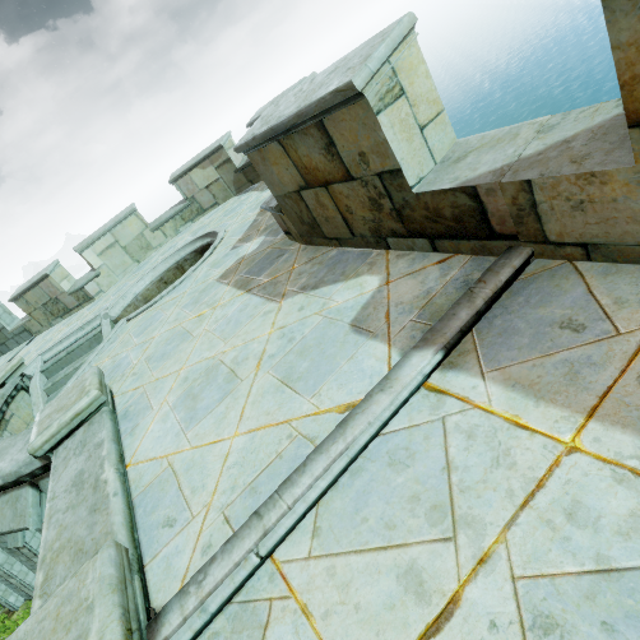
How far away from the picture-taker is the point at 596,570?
1.40 metres

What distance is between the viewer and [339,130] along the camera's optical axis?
320 cm

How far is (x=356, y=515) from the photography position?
1.98 meters

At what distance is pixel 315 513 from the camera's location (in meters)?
2.11

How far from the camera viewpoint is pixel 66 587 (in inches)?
80.6

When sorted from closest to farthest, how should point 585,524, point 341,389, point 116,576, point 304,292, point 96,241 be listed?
point 585,524, point 116,576, point 341,389, point 304,292, point 96,241

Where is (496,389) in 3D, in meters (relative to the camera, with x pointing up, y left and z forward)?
(-0.34, -0.87, 2.12)

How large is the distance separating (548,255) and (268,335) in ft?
7.75

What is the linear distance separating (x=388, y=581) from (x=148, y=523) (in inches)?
71.9

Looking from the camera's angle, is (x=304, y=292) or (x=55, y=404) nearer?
(x=304, y=292)

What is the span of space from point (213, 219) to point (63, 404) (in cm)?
759

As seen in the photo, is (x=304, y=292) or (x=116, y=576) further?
(x=304, y=292)

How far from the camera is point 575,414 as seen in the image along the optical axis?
71.9 inches

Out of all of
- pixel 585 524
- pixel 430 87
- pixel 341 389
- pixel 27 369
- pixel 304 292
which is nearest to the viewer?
pixel 585 524

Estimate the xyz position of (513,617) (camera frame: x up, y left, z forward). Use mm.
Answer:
(-981, -630, 1410)

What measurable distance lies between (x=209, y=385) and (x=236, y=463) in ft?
3.98

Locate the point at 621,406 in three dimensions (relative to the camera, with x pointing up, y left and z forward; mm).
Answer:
(-346, -1208, 1760)

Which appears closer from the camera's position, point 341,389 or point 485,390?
point 485,390

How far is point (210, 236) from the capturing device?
981 centimetres

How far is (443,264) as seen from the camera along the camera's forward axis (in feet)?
10.7

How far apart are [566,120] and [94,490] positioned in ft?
13.6

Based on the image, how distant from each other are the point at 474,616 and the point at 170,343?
4642mm

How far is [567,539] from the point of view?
1501 mm
